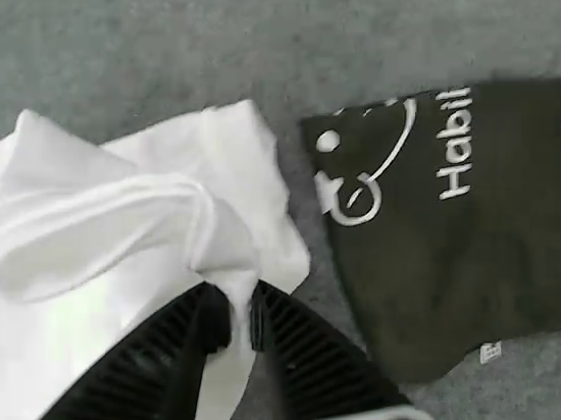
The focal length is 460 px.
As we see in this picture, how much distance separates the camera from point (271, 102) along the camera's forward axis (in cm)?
26.6

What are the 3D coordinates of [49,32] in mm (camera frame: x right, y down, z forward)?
(-118, -91, 234)

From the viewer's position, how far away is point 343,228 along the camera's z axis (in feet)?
0.831

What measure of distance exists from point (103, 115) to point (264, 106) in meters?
0.088

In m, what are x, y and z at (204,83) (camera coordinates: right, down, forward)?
(-0.042, -0.070, 0.256)

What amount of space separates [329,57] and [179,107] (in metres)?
0.098

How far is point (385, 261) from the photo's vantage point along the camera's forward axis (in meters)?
0.257

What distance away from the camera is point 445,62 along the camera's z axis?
0.308 meters

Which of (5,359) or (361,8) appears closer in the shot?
(5,359)

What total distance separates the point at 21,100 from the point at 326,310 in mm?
193

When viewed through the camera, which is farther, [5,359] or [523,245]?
[523,245]

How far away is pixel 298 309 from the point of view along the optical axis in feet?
0.377

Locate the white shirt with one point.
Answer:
[95,234]

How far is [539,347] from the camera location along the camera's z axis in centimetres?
30.2

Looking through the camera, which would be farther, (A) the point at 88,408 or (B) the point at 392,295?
(B) the point at 392,295

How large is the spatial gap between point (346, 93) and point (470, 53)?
9.8cm

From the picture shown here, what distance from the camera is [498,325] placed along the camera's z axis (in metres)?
0.273

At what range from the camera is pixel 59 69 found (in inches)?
9.17
